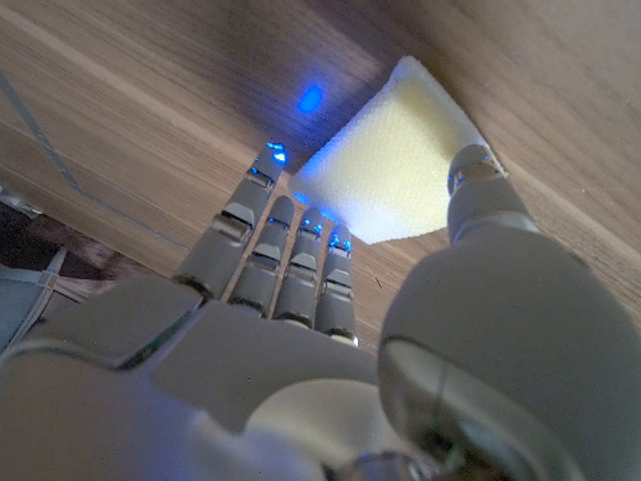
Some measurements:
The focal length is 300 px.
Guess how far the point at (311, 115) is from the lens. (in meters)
0.166 m, roughly.
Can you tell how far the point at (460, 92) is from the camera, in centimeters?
Maybe 12.7 cm.
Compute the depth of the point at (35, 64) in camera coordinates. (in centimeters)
Approximately 22.4 cm.
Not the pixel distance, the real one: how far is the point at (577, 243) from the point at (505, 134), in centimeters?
The distance is about 8.3 cm.
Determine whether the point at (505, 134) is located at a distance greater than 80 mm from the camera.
Yes
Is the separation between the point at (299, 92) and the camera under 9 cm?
No
